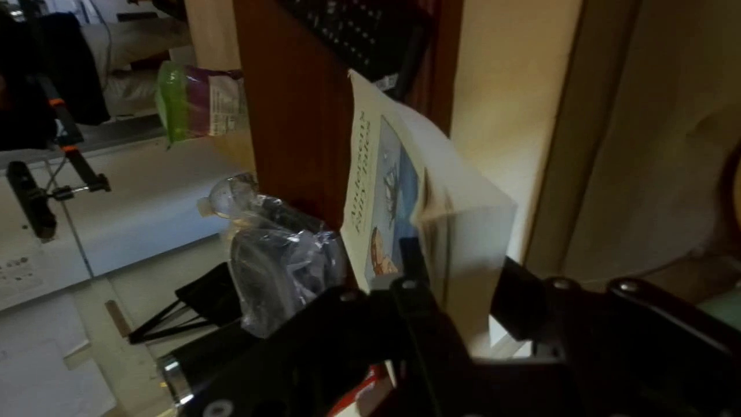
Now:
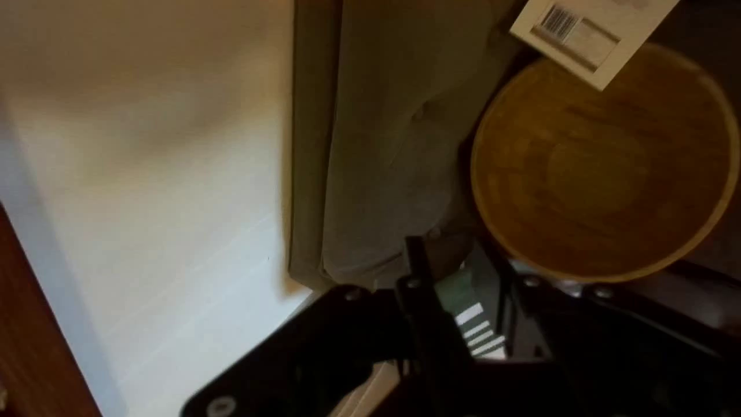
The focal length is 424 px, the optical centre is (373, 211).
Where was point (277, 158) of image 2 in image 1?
[530, 176]
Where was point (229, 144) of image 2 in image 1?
[505, 158]
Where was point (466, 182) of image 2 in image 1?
[736, 204]
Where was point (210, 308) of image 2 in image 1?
hidden
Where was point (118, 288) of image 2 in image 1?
hidden
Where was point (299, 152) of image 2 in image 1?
[553, 170]
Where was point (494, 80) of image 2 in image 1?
out of view
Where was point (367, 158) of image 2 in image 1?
[635, 172]
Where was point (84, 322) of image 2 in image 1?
hidden
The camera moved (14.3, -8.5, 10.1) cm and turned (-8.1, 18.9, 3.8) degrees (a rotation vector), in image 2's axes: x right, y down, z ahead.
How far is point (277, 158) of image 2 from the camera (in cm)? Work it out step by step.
Same point in image 1: (530, 176)
Lens distortion: small
Corrected for the turn = (530, 176) rotated by (8.1, -18.9, -3.8) degrees = (381, 113)
Parallax in x = 381 - 277 = 104 px
Pixels from centre = 381 - 373 = 8 px
Depth = (focal length × move right - pixels from centre × move ahead) / parallax = (424 × 14.3 - 8 × 10.1) / 104 = (6063.2 - 80.8) / 104 = 5982.4 / 104 = 57.5 cm
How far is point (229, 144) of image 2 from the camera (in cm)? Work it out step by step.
Same point in image 1: (505, 158)
Lens distortion: small
Corrected for the turn = (505, 158) rotated by (8.1, -18.9, -3.8) degrees = (357, 95)
Parallax in x = 357 - 229 = 128 px
Pixels from centre = 357 - 373 = -16 px
Depth = (focal length × move right - pixels from centre × move ahead) / parallax = (424 × 14.3 - (-16) × 10.1) / 128 = (6063.2 - (-161.6)) / 128 = 6224.8 / 128 = 48.6 cm
